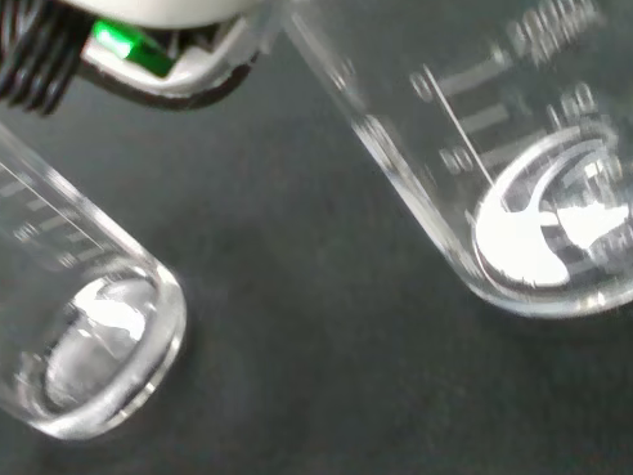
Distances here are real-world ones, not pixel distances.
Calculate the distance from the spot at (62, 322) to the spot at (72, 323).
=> ~0.5 centimeters
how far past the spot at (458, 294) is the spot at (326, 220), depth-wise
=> ~4.6 centimeters
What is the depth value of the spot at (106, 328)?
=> ~25.7 centimeters
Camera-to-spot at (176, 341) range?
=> ~24.6 centimeters
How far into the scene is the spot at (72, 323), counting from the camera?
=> ~26.8 centimeters
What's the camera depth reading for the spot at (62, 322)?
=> ~27.0 centimeters
